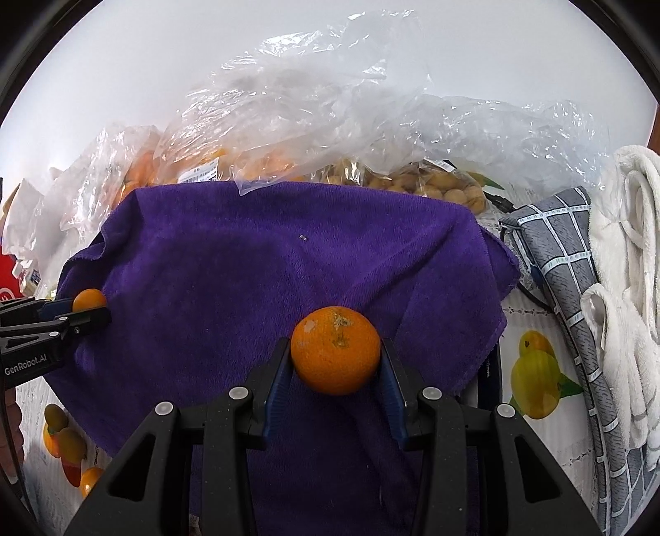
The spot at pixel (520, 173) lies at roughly 165 mm from the camera.
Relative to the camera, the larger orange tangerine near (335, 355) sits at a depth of 97 mm.
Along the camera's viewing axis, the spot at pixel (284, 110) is 189 mm out.
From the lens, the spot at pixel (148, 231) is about 202 mm away.
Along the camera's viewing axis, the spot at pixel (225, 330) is 143 mm out.
